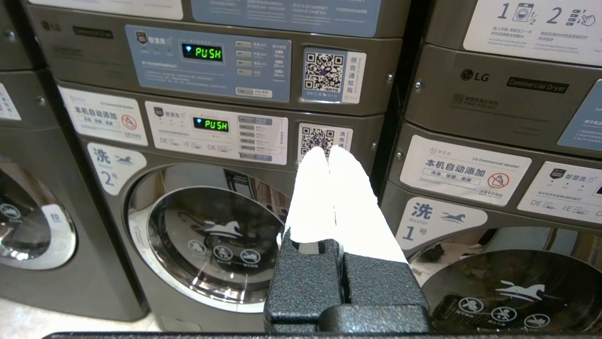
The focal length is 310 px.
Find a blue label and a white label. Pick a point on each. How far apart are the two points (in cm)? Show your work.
Blue label: at (329, 17), depth ≈ 45.4 cm
White label: at (463, 172), depth ≈ 54.1 cm
Difference across the image ≈ 33.5 cm
Depth difference = 54.1 − 45.4 = 8.7 cm
Distance = √(difference across the image² + depth difference²) = √(33.5² + 8.7²) = 34.6 cm
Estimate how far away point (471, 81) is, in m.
0.454
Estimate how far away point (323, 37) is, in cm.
47.2
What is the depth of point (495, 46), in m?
0.421
